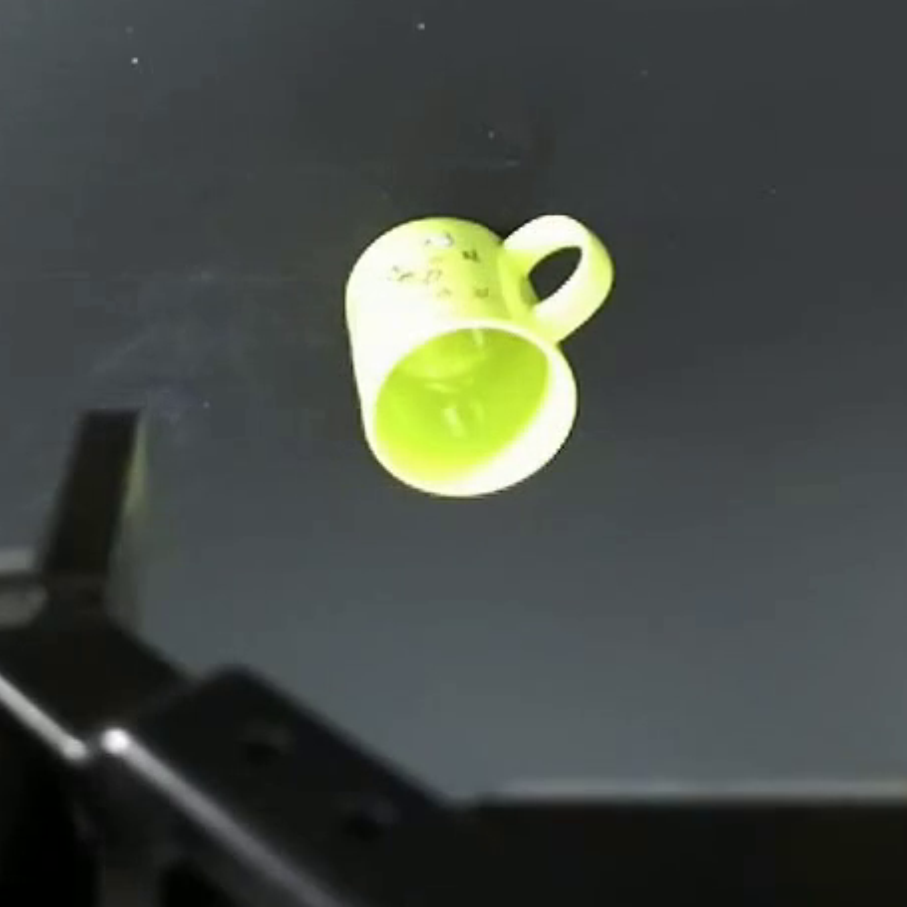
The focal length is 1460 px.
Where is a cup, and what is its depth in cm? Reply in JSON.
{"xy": [409, 305], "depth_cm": 61.0}
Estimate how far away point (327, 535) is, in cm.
76.3
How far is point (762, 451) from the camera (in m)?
0.749
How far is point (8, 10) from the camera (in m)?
0.609
